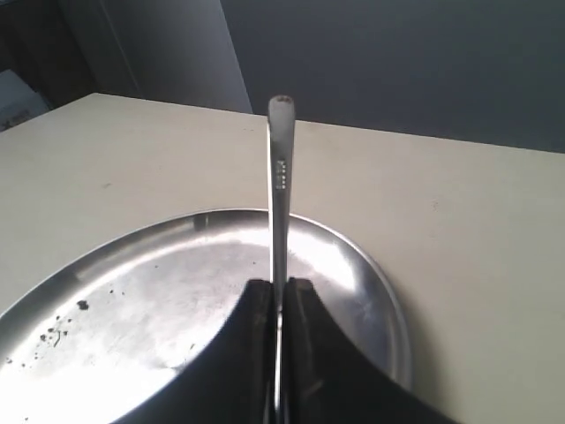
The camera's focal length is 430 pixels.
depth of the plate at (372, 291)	9.7 in
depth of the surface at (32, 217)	17.8 in
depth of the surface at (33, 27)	71.0 in
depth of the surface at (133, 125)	25.2 in
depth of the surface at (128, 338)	10.7 in
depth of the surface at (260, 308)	3.8 in
